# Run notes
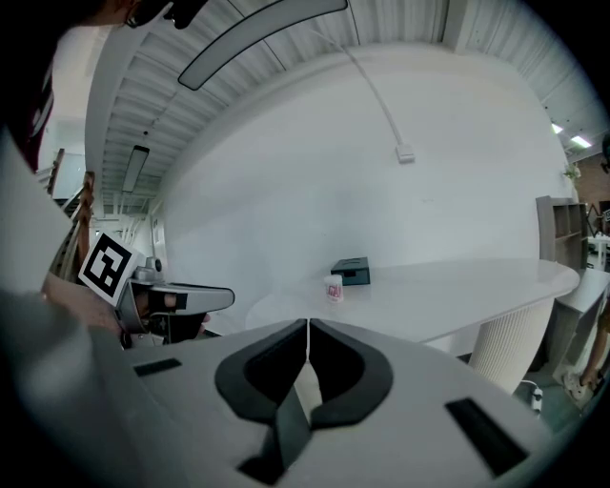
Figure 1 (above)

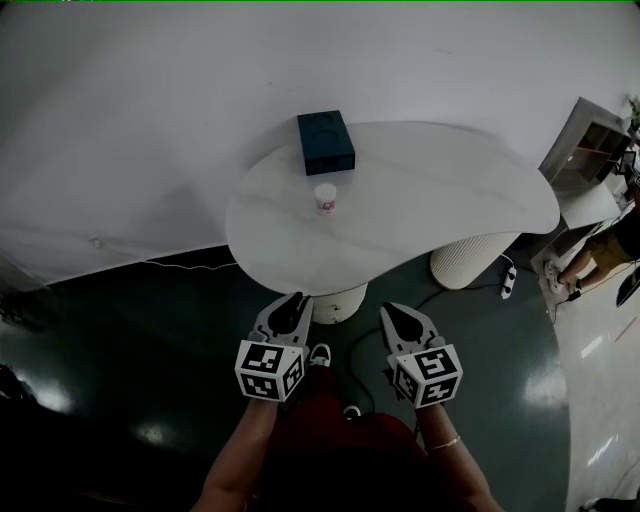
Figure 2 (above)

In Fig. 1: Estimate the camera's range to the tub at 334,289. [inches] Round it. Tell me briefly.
I'd say 16 in.
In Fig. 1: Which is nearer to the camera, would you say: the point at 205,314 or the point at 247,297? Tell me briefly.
Pretty sure it's the point at 205,314.
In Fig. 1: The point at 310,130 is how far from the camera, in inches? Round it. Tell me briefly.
Roughly 31 in.
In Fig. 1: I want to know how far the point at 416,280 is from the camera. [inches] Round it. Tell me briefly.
18 in.
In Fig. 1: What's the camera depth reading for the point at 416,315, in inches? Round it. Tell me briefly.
Around 10 in.
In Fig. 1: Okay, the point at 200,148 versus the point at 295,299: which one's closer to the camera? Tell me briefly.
The point at 295,299 is in front.
